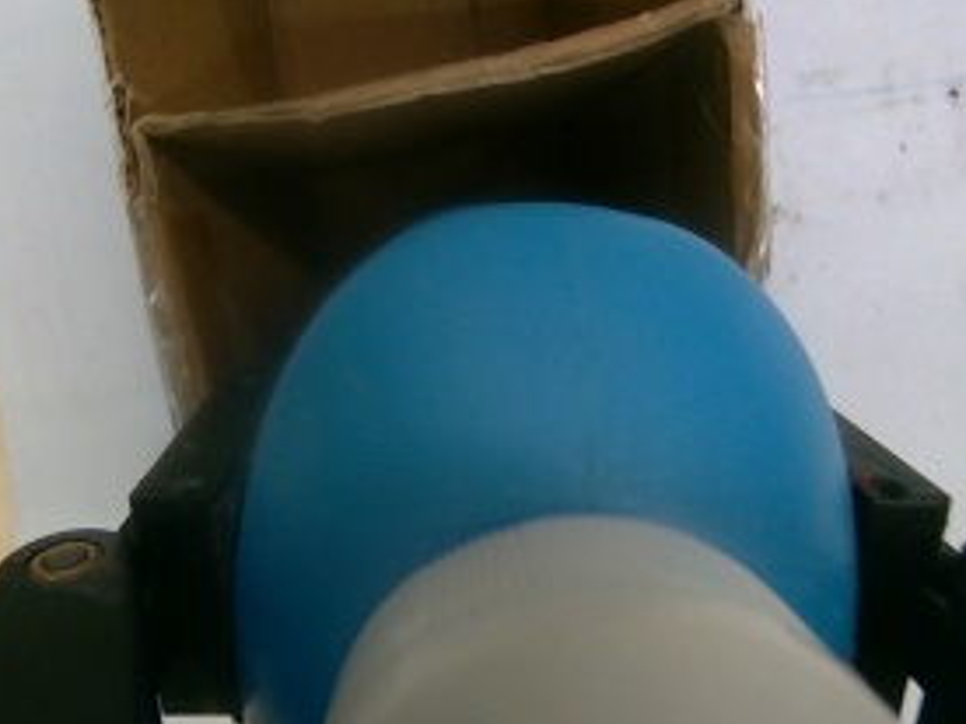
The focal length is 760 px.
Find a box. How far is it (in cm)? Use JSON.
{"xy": [565, 57], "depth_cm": 12.0}
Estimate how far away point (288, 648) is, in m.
0.072
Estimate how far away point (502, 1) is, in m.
0.268
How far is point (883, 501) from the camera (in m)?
0.078
